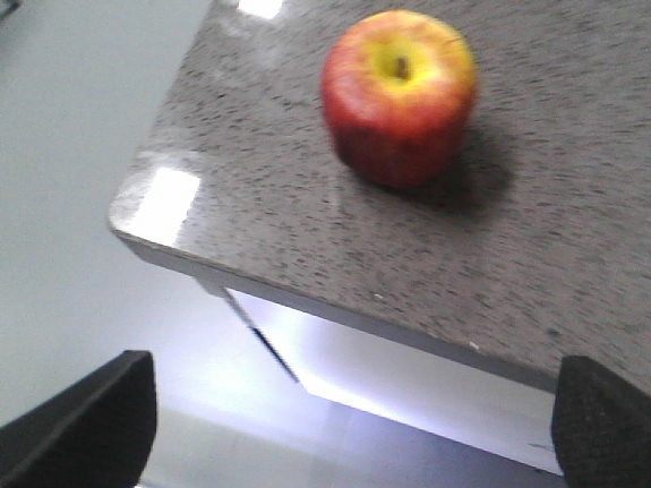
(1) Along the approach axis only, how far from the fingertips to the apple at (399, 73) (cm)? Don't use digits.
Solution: Fourteen centimetres
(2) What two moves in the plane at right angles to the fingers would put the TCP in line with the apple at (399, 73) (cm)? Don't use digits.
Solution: Right: two centimetres and up: six centimetres
